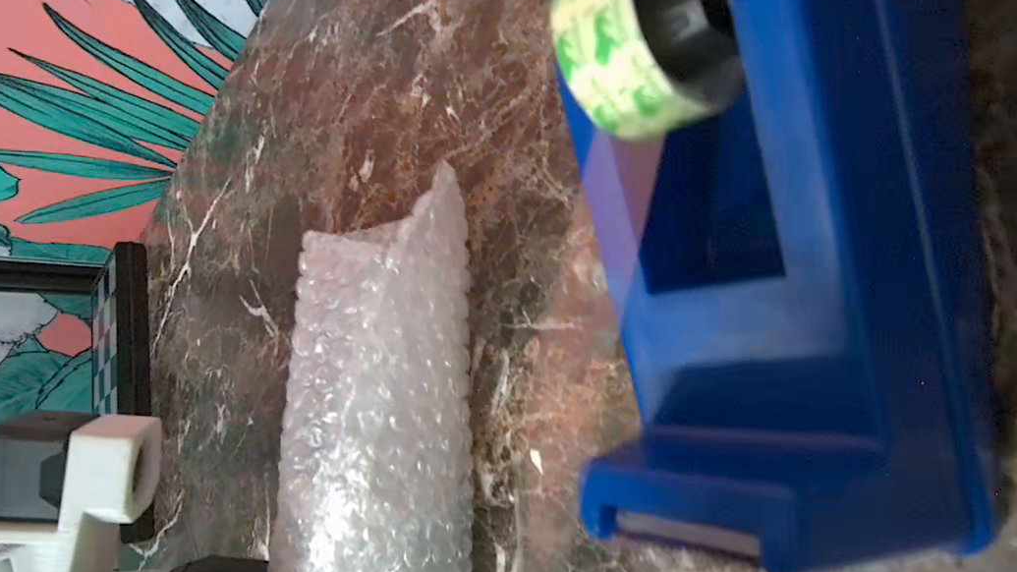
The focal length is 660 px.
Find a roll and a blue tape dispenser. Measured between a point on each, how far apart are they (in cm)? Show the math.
Roll: at (616, 28), depth ≈ 10.9 cm
Blue tape dispenser: at (843, 210), depth ≈ 10.3 cm
Difference across the image ≈ 4.5 cm
Depth difference = 10.9 - 10.3 = 0.6 cm
Straight-line distance = √(difference across the image² + depth difference²) = √(4.5² + 0.6²) = 4.5 cm
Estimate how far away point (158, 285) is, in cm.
64.5
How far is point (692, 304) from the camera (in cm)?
12.5
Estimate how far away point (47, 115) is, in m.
0.583
